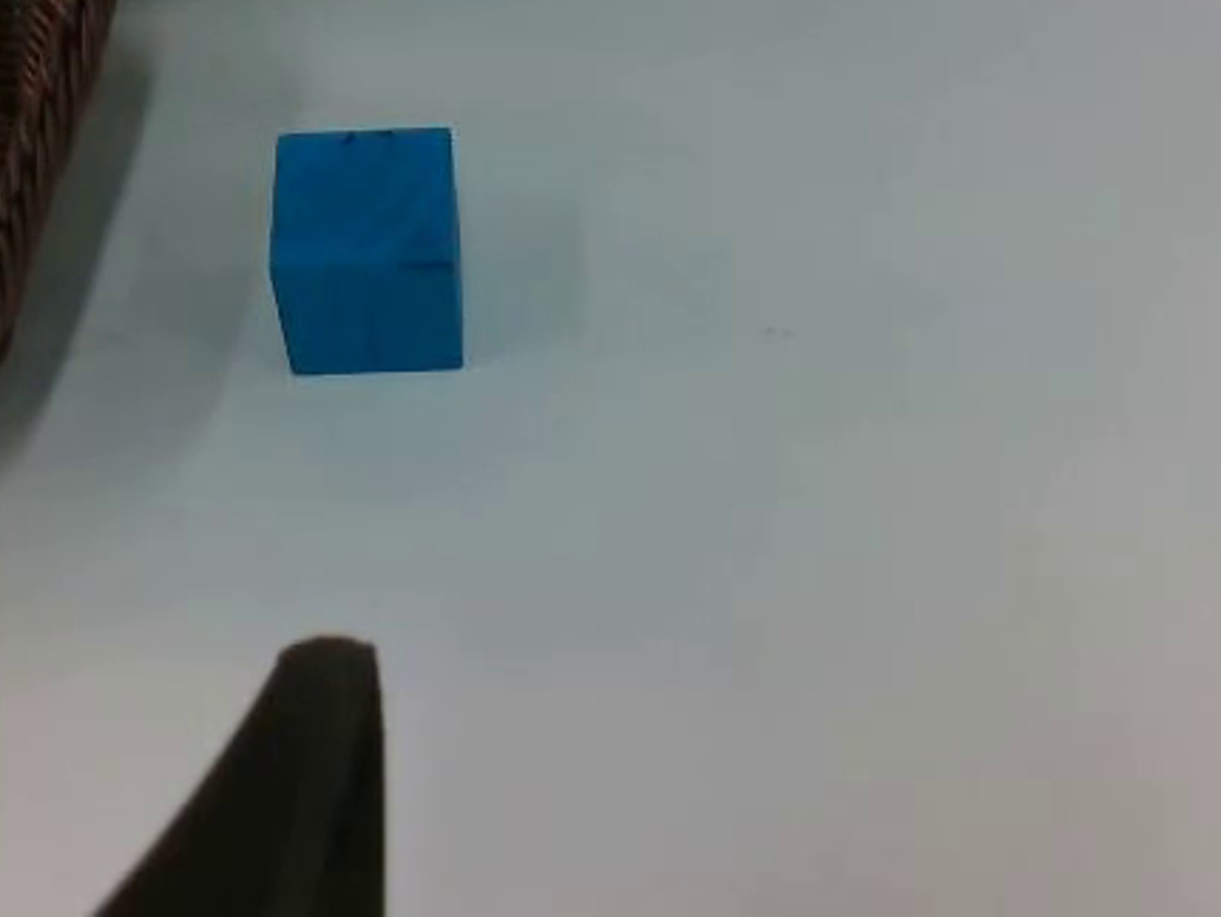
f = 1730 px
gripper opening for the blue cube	0.049 m
